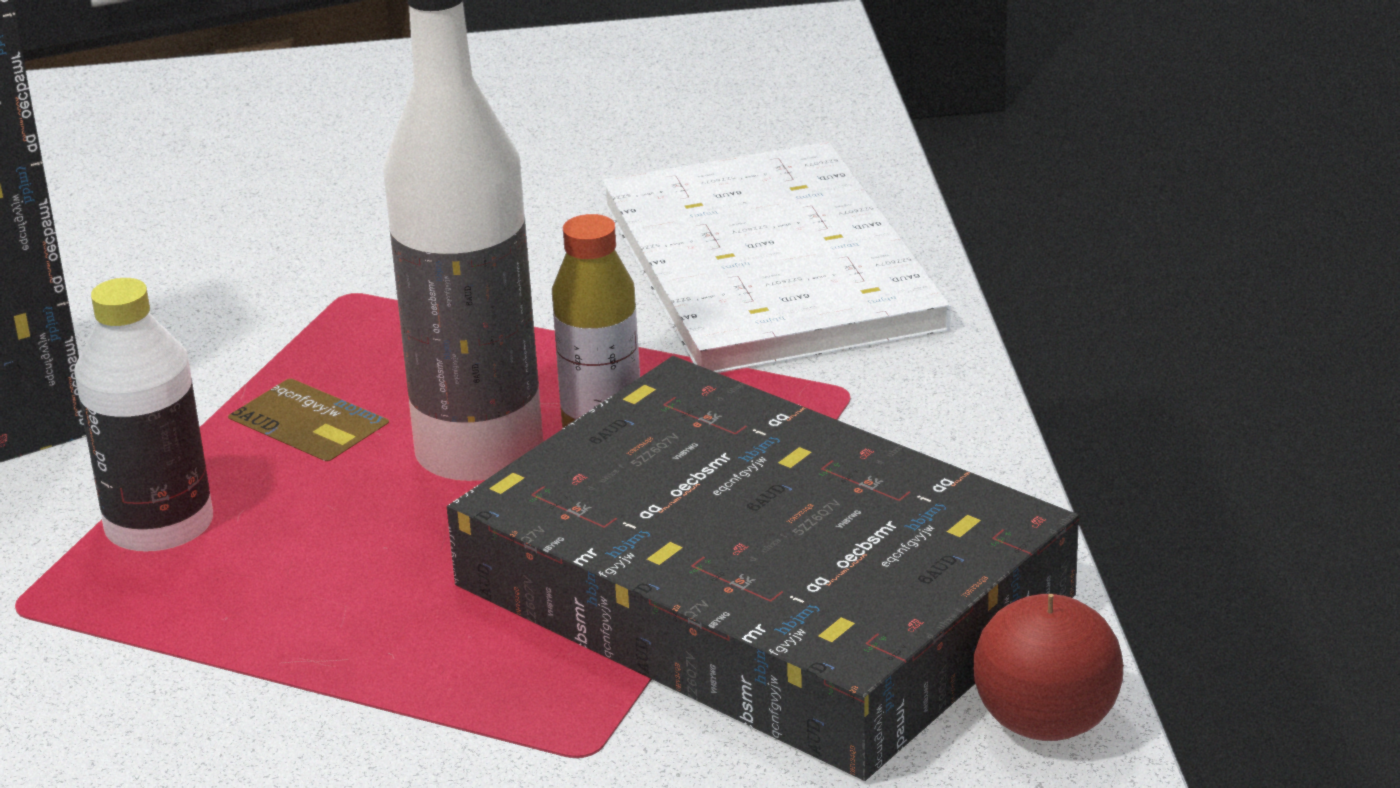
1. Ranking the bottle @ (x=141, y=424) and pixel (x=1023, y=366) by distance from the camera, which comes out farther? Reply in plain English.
Farther: pixel (x=1023, y=366)
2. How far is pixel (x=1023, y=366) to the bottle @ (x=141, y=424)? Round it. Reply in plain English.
It's about 5ft.
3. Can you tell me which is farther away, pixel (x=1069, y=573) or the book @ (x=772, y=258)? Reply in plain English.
the book @ (x=772, y=258)
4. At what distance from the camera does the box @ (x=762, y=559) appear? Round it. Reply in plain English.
5ft.
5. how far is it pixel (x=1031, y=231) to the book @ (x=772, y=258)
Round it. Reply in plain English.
Roughly 5ft.
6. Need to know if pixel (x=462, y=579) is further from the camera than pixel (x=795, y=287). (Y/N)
N
